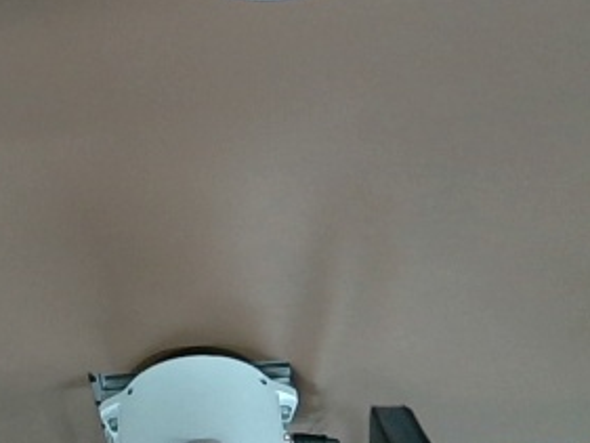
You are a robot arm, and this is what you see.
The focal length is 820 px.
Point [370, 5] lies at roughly 21.1 inches from the camera.
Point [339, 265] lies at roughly 27.8 inches from the camera.
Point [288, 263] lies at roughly 27.3 inches from the camera.
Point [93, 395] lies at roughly 30.9 inches from the camera.
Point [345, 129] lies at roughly 23.8 inches from the camera.
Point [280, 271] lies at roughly 27.6 inches from the camera.
